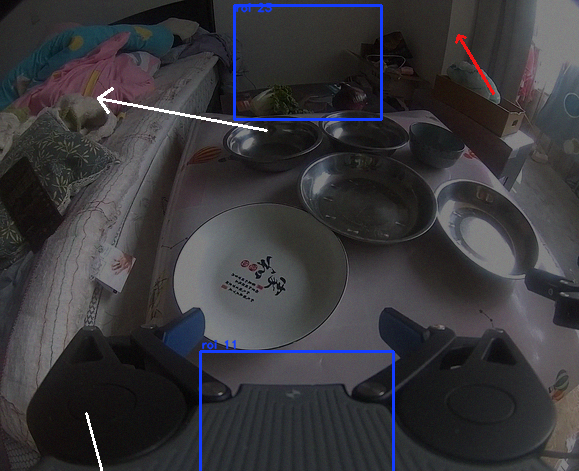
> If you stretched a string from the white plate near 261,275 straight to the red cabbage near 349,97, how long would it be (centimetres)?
59cm.
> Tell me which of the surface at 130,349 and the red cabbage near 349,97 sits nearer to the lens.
The surface at 130,349.
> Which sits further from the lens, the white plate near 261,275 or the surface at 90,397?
The white plate near 261,275.
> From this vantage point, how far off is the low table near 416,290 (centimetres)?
29cm.
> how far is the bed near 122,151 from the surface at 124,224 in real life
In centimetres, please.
14cm.
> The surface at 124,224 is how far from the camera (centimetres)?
39cm.
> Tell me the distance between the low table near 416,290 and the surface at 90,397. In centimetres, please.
31cm.
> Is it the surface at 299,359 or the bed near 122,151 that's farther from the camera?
The bed near 122,151.
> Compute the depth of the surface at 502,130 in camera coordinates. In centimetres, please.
72cm.
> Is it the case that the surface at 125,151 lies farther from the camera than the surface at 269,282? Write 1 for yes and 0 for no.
1
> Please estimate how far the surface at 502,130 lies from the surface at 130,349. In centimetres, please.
119cm.
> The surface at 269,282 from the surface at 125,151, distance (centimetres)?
38cm.
